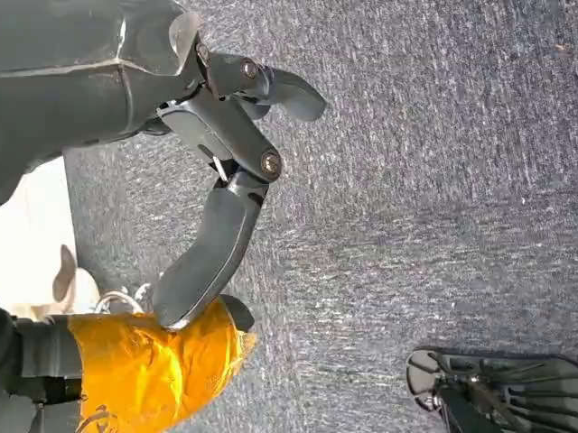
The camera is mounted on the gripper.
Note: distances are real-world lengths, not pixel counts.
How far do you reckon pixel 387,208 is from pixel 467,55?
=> 23.1 cm
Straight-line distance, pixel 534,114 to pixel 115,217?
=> 96.5 cm
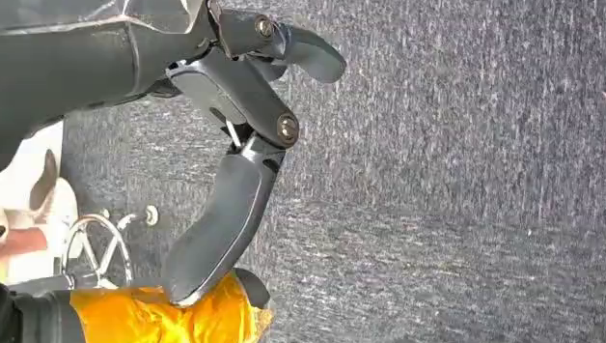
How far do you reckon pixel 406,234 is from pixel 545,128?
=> 22.6 cm
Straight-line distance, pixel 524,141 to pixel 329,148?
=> 28.1 cm
